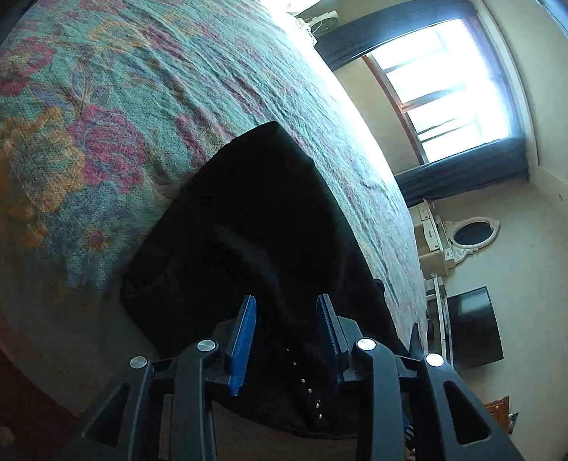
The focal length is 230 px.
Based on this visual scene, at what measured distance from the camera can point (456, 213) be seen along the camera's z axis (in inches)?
102.36

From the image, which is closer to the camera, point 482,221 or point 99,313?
point 99,313

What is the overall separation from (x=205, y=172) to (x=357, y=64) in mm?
3033

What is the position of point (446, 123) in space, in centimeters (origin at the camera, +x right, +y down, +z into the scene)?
(220.7, -150.9, 235.0)

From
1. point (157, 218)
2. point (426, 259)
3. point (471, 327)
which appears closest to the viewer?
point (157, 218)

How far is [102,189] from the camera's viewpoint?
9.4cm

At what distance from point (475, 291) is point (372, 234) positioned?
2.123 metres

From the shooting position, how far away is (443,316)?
5.413ft

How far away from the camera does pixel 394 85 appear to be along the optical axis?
232.2 centimetres

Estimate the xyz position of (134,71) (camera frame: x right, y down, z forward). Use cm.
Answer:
(-12.0, -13.0, 12.4)

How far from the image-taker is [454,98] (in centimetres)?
209.7

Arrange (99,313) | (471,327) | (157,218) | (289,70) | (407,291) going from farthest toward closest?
(471,327) → (407,291) → (289,70) → (157,218) → (99,313)

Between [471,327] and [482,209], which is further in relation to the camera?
[482,209]

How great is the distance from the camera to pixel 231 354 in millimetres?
69

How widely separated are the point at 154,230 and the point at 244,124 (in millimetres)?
160

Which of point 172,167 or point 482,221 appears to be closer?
point 172,167

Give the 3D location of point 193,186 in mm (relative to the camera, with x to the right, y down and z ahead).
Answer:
(-60, -30, 145)

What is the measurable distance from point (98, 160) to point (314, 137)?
0.360 m

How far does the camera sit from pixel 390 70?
2.214 meters

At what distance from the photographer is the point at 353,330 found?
0.277 ft

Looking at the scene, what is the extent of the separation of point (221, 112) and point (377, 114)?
118.46 inches

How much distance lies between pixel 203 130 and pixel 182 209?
0.256ft

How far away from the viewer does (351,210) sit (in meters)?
0.418
